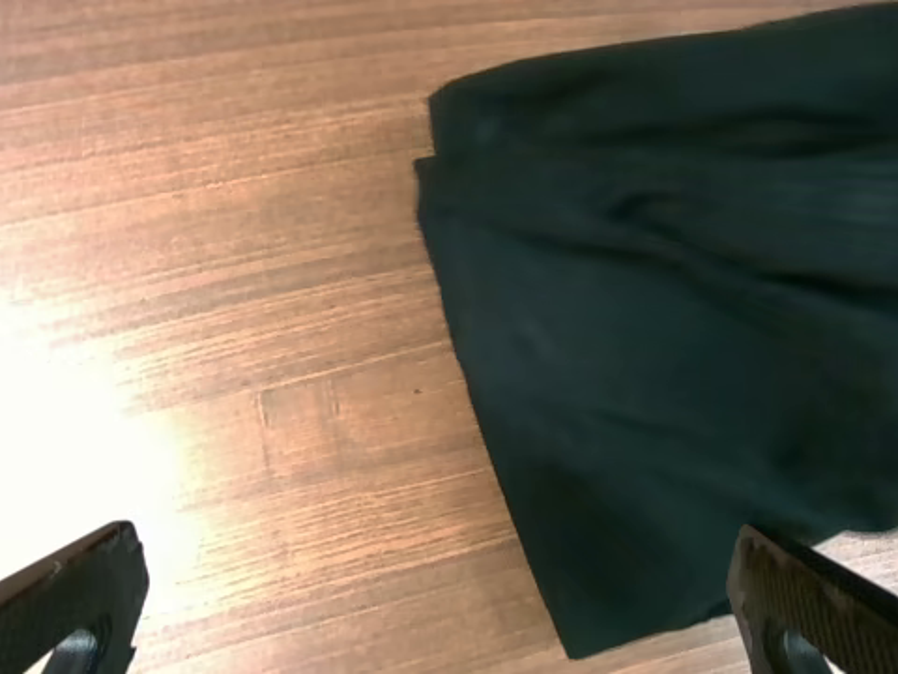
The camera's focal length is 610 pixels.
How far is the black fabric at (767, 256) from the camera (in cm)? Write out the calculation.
Actual size ~ 29.1 cm
Endpoints: (706, 36), (844, 528)
Size in the image = sqrt((844 - 706)**2 + (528 - 36)**2) = 511 px
Distance from the camera = focal length * actual size / size in the image = 610 * 29.1 / 511 = 34.7 cm
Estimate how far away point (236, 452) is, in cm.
30.3
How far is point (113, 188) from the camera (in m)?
0.31
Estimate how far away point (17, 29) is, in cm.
31.4
